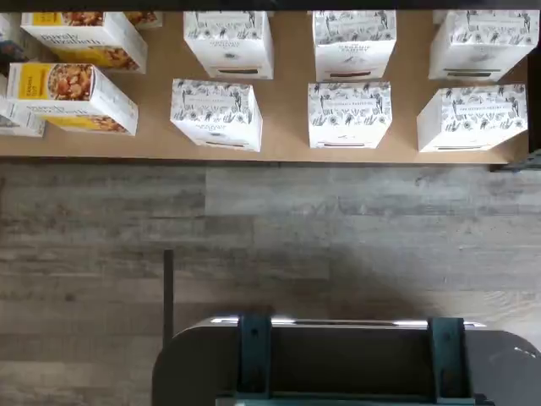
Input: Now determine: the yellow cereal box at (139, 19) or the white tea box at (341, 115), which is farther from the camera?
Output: yellow cereal box
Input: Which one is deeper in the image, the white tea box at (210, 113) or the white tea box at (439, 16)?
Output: white tea box at (439, 16)
